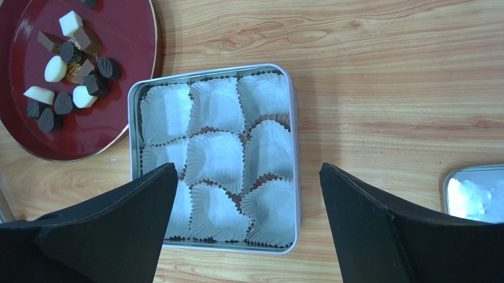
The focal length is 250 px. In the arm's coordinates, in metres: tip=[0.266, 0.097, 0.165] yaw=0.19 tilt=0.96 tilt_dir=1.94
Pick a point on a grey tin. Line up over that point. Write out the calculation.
Grey tin: pixel (242, 71)
Going straight down, the gripper lands at: (278, 163)
Offset right in the picture ≈ -0.036 m
Offset up in the picture ≈ 0.099 m
Picture right, in the arm's axes = (cos(yaw), sin(yaw)) = (cos(0.19), sin(0.19)) = (0.982, 0.189)
Picture up, in the arm's axes = (-sin(yaw), cos(yaw)) = (-0.189, 0.982)
Move = offset right * picture right + offset up * picture up = -0.036 * (0.982, 0.189) + 0.099 * (-0.189, 0.982) = (-0.054, 0.090) m
Target = tip + move = (0.266, 0.097) + (-0.054, 0.090) = (0.212, 0.187) m
Length of the move = sqrt((-0.054)^2 + 0.090^2) = 0.105 m
Lined up to begin with (within 0.02 m)? 0.105 >= 0.02, so no
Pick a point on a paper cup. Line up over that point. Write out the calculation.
Paper cup: pixel (219, 223)
Going straight down, the gripper lands at: (278, 163)
Offset right in the picture ≈ -0.068 m
Offset up in the picture ≈ -0.067 m
Picture right, in the arm's axes = (cos(yaw), sin(yaw)) = (cos(0.19), sin(0.19)) = (0.982, 0.189)
Picture up, in the arm's axes = (-sin(yaw), cos(yaw)) = (-0.189, 0.982)
Move = offset right * picture right + offset up * picture up = -0.068 * (0.982, 0.189) + (-0.067) * (-0.189, 0.982) = (-0.054, -0.079) m
Target = tip + move = (0.266, 0.097) + (-0.054, -0.079) = (0.212, 0.018) m
Length of the move = sqrt((-0.054)^2 + (-0.079)^2) = 0.096 m
Lined up to begin with (within 0.02 m)? 0.096 >= 0.02, so no
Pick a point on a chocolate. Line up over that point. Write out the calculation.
Chocolate: pixel (109, 66)
Going straight down, the gripper lands at: (278, 163)
Offset right in the picture ≈ -0.228 m
Offset up in the picture ≈ 0.129 m
Picture right, in the arm's axes = (cos(yaw), sin(yaw)) = (cos(0.19), sin(0.19)) = (0.982, 0.189)
Picture up, in the arm's axes = (-sin(yaw), cos(yaw)) = (-0.189, 0.982)
Move = offset right * picture right + offset up * picture up = -0.228 * (0.982, 0.189) + 0.129 * (-0.189, 0.982) = (-0.248, 0.084) m
Target = tip + move = (0.266, 0.097) + (-0.248, 0.084) = (0.018, 0.181) m
Length of the move = sqrt((-0.248)^2 + 0.084^2) = 0.262 m
Lined up to begin with (within 0.02 m)? 0.262 >= 0.02, so no
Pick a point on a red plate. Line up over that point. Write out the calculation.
Red plate: pixel (121, 20)
Going straight down, the gripper lands at: (278, 163)
Offset right in the picture ≈ -0.222 m
Offset up in the picture ≈ 0.201 m
Picture right, in the arm's axes = (cos(yaw), sin(yaw)) = (cos(0.19), sin(0.19)) = (0.982, 0.189)
Picture up, in the arm's axes = (-sin(yaw), cos(yaw)) = (-0.189, 0.982)
Move = offset right * picture right + offset up * picture up = -0.222 * (0.982, 0.189) + 0.201 * (-0.189, 0.982) = (-0.256, 0.155) m
Target = tip + move = (0.266, 0.097) + (-0.256, 0.155) = (0.010, 0.252) m
Length of the move = sqrt((-0.256)^2 + 0.155^2) = 0.299 m
Lined up to begin with (within 0.02 m)? 0.299 >= 0.02, so no
